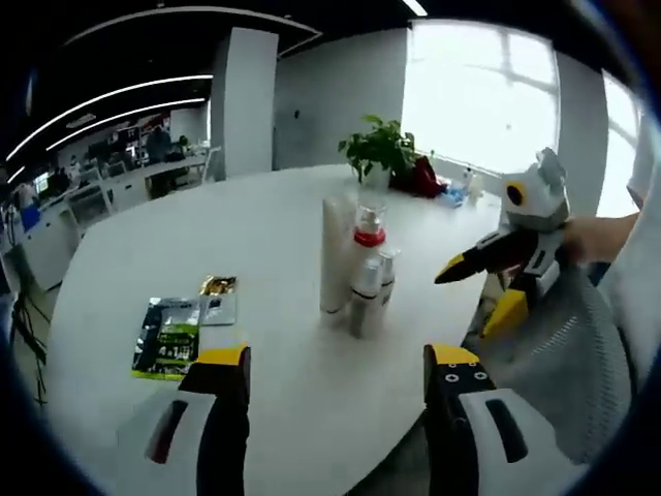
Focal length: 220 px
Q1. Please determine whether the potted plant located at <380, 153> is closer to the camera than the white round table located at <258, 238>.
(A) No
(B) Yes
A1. A

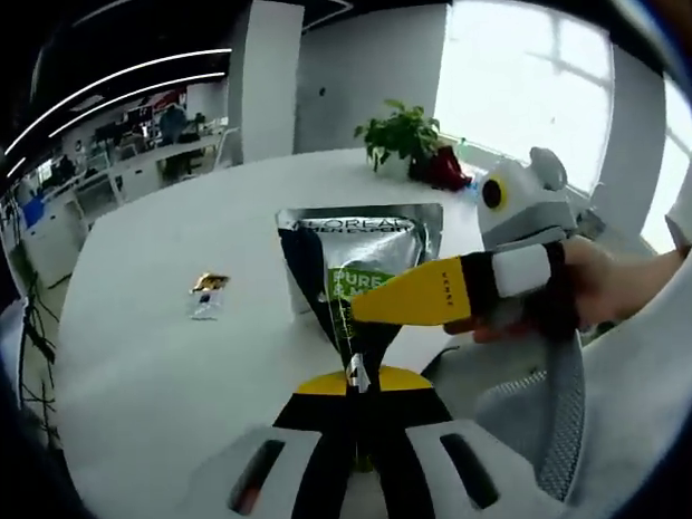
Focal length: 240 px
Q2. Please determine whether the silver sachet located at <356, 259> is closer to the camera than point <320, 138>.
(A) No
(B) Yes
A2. B

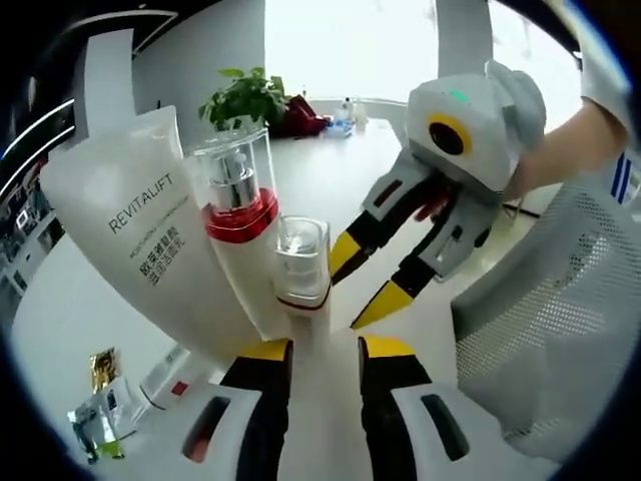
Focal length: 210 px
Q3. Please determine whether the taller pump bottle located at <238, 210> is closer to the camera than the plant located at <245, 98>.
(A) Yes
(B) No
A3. A

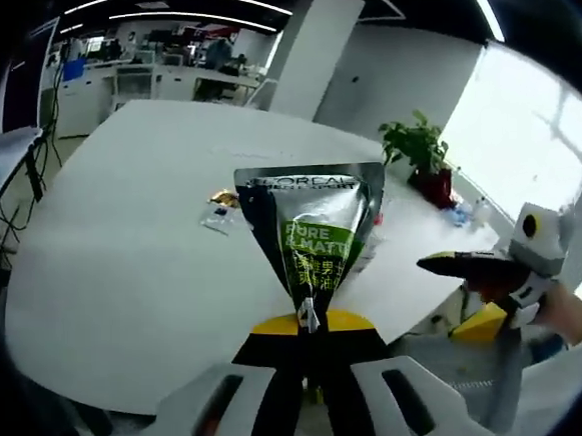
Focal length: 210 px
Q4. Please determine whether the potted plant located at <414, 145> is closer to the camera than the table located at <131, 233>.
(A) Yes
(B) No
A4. B

